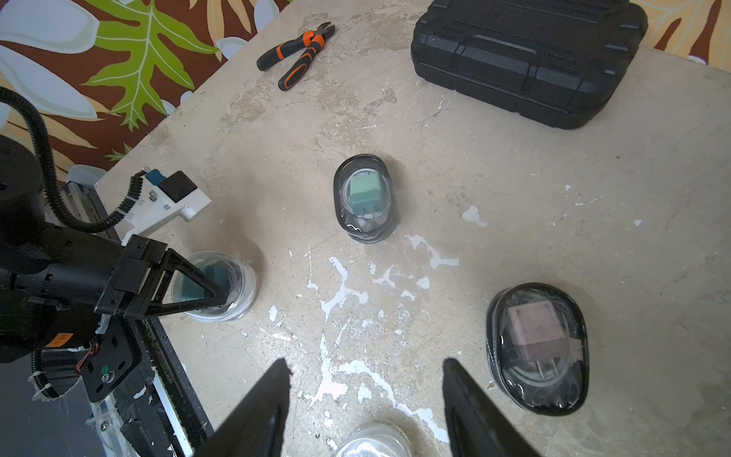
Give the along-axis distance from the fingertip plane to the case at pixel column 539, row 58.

27.5 cm

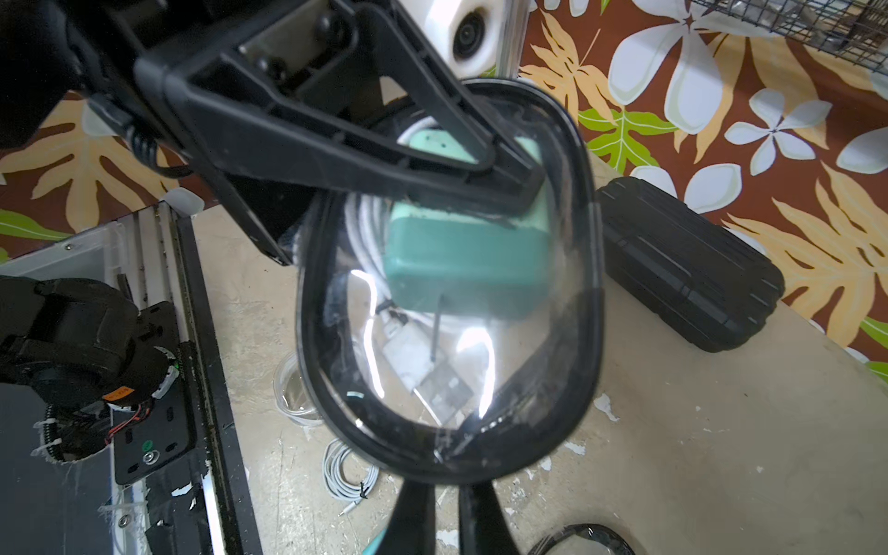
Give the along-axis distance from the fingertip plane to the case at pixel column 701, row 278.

28.1 cm

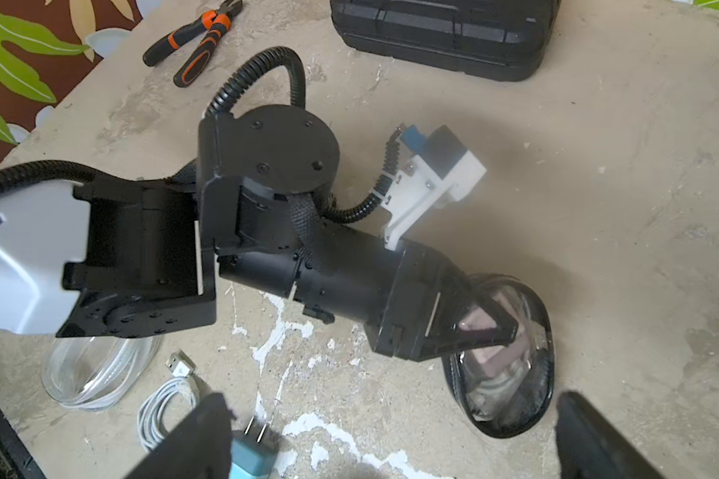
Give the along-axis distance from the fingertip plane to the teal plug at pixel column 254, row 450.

13.6 cm

